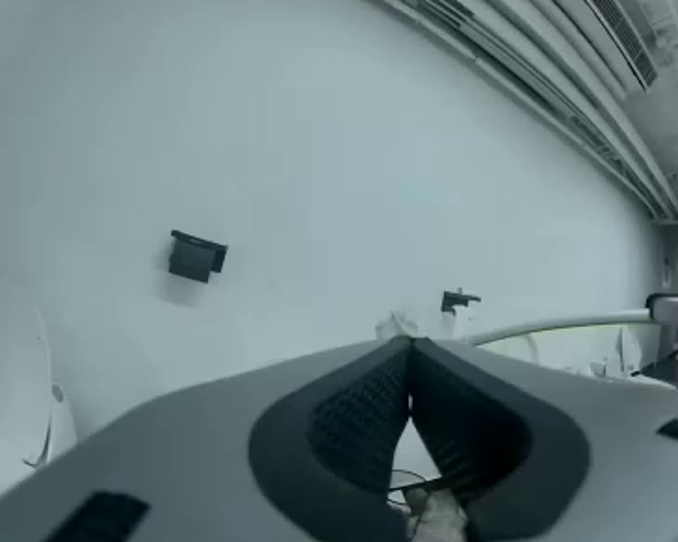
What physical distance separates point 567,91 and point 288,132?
1.75 metres

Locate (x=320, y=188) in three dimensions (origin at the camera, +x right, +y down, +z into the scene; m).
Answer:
(-0.079, -0.318, 1.070)

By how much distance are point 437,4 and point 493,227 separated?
1.31m

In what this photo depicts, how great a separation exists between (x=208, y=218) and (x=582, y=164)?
8.811 ft

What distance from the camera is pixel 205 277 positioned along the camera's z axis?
2.936 ft

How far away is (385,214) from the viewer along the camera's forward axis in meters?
1.16

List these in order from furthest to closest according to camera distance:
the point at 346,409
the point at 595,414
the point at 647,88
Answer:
the point at 647,88
the point at 346,409
the point at 595,414

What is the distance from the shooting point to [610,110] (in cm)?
113.6

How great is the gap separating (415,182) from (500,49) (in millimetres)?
1083

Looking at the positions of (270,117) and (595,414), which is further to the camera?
(270,117)

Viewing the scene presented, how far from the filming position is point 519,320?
1.45 metres

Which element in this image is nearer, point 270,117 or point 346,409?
point 346,409

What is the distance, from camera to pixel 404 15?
3.663 feet

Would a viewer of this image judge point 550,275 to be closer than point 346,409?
No

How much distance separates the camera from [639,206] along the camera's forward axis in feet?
7.21

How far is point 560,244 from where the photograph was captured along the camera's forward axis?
156.8cm

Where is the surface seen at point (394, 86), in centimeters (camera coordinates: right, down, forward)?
(24.0, -88.2, 113.3)

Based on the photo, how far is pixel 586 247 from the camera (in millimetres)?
1696

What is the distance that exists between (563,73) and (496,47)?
0.47 m

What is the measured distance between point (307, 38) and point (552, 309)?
214.5 centimetres

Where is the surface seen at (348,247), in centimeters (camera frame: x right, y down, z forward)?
(3.5, -9.1, 112.2)

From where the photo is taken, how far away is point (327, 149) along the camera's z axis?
1.07 metres

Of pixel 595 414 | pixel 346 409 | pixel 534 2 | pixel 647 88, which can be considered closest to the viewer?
pixel 595 414
